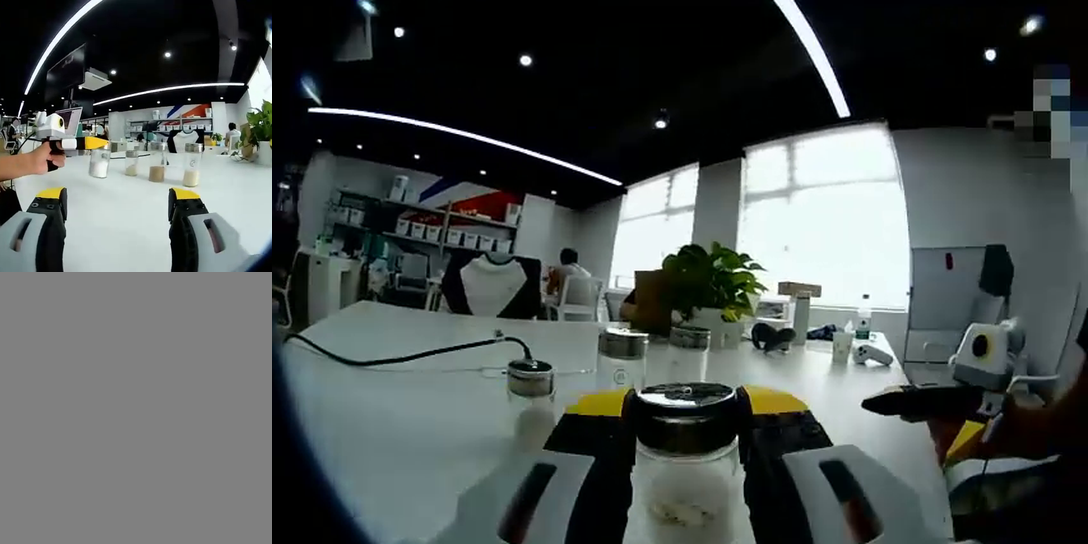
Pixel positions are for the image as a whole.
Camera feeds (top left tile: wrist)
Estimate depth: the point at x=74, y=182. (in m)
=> 0.289 metres
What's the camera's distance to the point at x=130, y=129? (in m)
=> 5.854 metres
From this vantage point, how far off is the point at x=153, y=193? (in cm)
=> 26.4 centimetres
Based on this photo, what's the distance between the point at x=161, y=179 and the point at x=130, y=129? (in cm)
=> 553.6 centimetres
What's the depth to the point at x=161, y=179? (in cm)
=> 34.7 centimetres
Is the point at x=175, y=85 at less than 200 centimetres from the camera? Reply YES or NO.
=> NO
